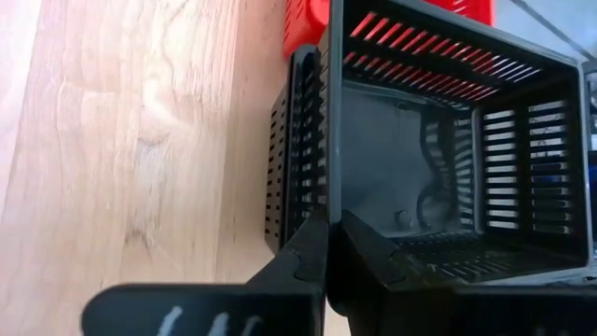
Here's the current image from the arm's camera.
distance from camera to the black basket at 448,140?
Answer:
8.5 inches
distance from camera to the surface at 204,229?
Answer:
6.6 inches
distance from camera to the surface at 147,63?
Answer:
6.3 inches
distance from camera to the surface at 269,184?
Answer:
7.1 inches
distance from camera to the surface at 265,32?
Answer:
7.7 inches
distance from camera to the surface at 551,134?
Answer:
7.4 inches
